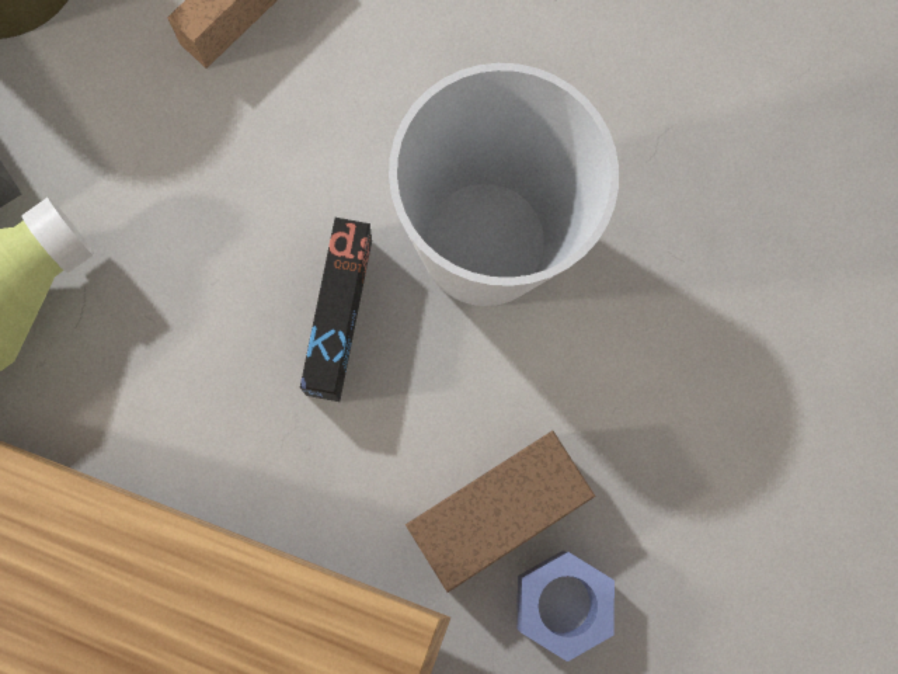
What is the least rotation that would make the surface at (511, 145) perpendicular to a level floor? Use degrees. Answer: 7
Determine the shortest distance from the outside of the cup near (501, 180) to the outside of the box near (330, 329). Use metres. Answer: 0.018
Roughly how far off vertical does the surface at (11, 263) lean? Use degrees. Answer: 58
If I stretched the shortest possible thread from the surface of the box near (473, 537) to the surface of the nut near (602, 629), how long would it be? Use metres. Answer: 0.012
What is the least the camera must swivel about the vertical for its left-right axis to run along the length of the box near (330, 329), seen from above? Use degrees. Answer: 80
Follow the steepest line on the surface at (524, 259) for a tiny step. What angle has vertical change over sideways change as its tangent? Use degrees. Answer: 0
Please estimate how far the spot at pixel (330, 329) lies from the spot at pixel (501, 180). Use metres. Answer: 0.106
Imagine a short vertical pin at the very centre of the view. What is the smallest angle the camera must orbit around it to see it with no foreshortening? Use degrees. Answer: 81
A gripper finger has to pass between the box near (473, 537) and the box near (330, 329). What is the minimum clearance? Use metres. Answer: 0.060
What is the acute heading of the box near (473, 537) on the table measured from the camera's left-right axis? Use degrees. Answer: 32
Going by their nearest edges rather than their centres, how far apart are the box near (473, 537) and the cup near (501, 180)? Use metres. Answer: 0.058
